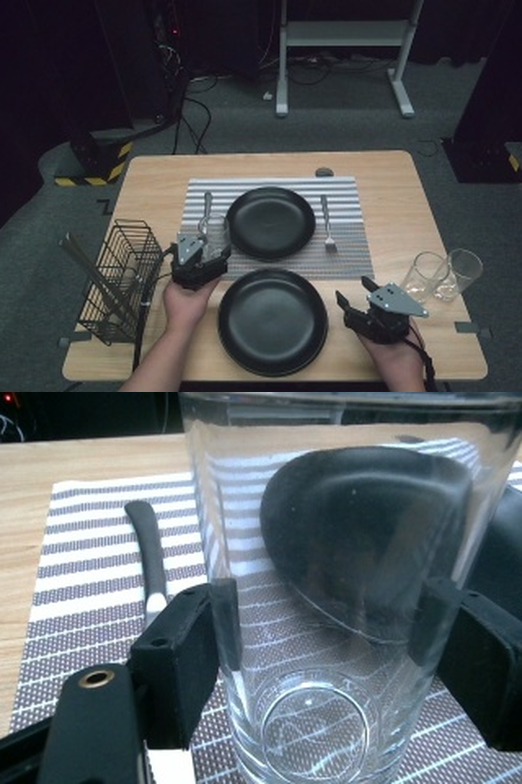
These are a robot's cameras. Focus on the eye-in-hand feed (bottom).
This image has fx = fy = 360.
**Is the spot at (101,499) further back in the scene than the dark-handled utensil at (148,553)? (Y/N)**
Y.

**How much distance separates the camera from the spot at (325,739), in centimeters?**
About 8.2 centimeters.

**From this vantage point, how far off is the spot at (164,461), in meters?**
I'd estimate 0.327 meters.

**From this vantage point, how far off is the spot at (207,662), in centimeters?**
Approximately 8.8 centimeters.

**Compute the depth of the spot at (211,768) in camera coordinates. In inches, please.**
About 5.2 inches from the camera.

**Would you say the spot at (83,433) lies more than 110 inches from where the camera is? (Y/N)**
N.

